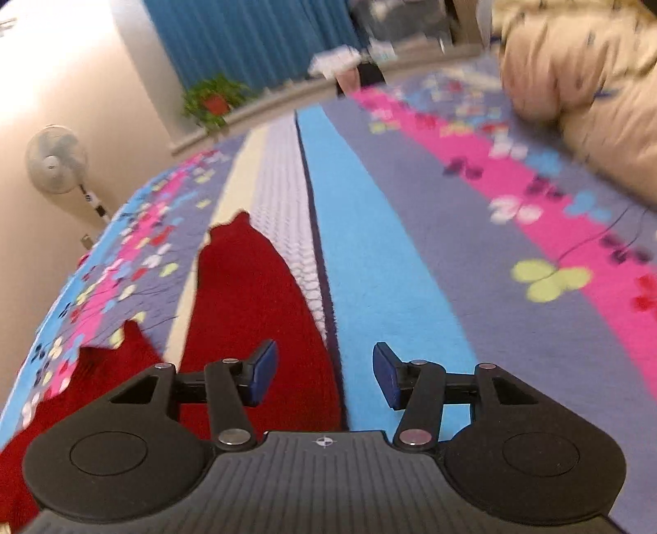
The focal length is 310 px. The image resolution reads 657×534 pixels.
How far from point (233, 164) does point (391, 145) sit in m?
0.473

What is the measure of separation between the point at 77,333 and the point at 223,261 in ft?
1.227

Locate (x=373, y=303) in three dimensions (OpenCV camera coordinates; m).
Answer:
(0.043, 0.026, 0.273)

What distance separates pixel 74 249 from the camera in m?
1.436

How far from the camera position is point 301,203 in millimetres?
471

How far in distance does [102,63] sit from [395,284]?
6.598ft

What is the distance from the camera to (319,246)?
0.369m

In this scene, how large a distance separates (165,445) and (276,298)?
0.257 metres

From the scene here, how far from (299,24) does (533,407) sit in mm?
2385

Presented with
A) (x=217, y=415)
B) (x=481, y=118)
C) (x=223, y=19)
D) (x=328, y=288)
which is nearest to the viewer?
(x=217, y=415)

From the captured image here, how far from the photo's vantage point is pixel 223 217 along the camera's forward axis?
53.7 cm

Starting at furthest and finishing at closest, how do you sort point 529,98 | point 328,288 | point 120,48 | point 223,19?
1. point 223,19
2. point 120,48
3. point 529,98
4. point 328,288

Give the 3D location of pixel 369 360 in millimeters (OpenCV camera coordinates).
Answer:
(34, 66, 231)

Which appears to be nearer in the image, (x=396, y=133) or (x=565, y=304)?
(x=565, y=304)

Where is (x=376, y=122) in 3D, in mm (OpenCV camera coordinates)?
(127, -379, 692)

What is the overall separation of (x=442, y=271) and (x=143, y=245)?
0.624 metres

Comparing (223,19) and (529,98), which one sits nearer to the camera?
(529,98)

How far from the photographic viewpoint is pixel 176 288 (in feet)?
1.359

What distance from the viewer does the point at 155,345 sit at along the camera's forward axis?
1.091ft

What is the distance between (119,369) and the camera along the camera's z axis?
29.3 cm

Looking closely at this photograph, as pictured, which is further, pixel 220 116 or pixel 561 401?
pixel 220 116

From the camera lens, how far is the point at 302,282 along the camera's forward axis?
32.8cm

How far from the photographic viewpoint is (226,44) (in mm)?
1672
